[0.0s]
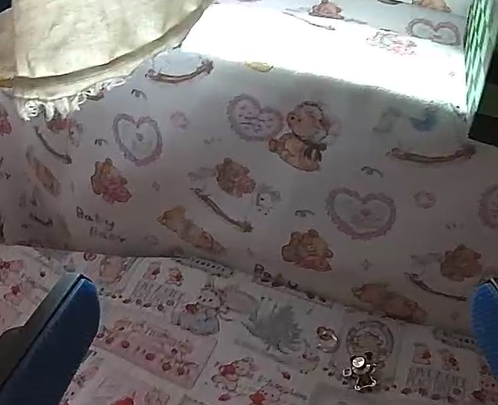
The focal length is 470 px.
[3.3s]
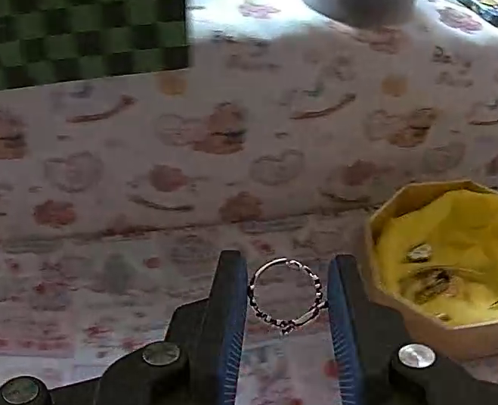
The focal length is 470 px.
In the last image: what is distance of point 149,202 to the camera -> 30.6 cm
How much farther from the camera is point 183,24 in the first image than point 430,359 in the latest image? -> 5.6 cm
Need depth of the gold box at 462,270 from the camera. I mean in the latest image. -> 28.1 cm
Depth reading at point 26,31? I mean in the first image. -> 11.7 cm
